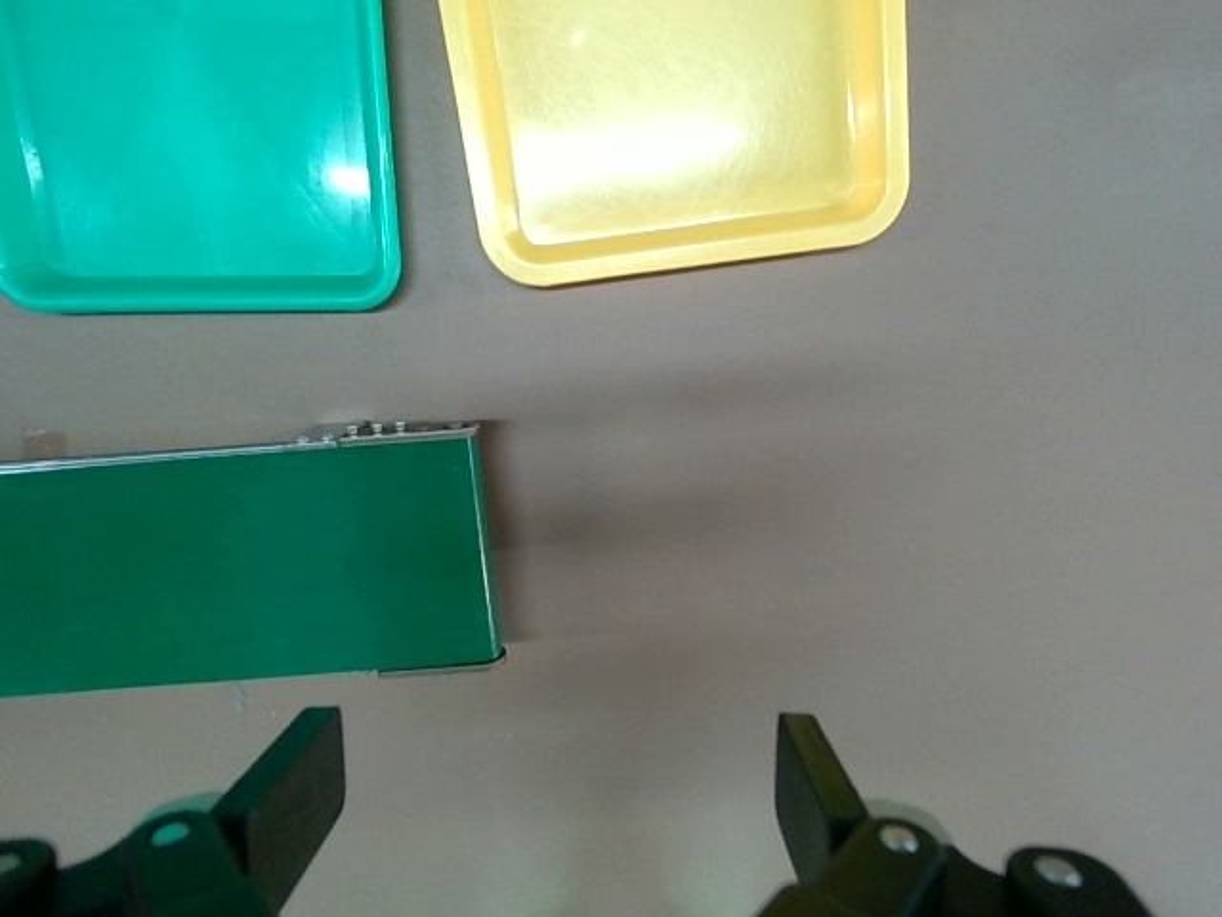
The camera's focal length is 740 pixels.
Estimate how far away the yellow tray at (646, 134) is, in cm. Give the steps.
True span ≈ 26.7 cm
Edges: (464, 143), (905, 143)
Span in the image = 905 - 464 = 441 px
Depth = focal length · true span / span in the image = 740 · 26.7 / 441 = 44.8 cm
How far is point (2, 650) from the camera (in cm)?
46.5
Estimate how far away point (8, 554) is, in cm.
44.9
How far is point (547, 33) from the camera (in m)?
0.445
